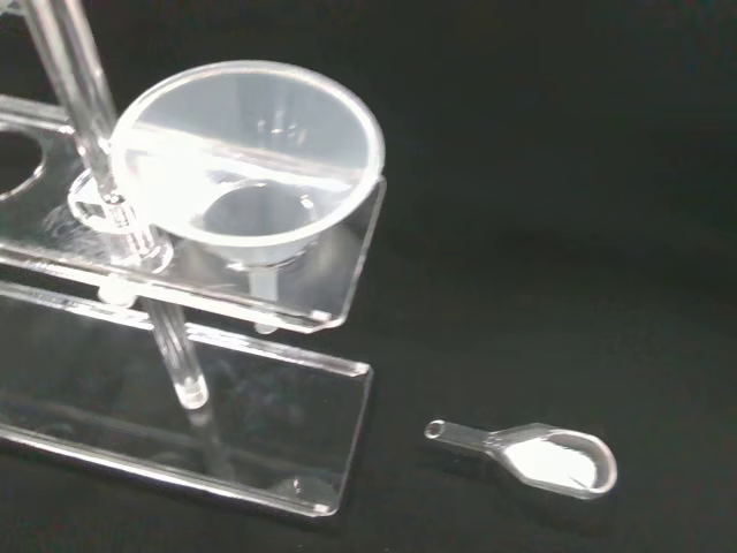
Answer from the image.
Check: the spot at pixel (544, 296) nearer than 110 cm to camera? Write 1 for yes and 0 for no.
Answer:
1
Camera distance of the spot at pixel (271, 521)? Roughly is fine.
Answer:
38 cm
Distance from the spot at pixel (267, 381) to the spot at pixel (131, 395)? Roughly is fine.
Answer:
8 cm
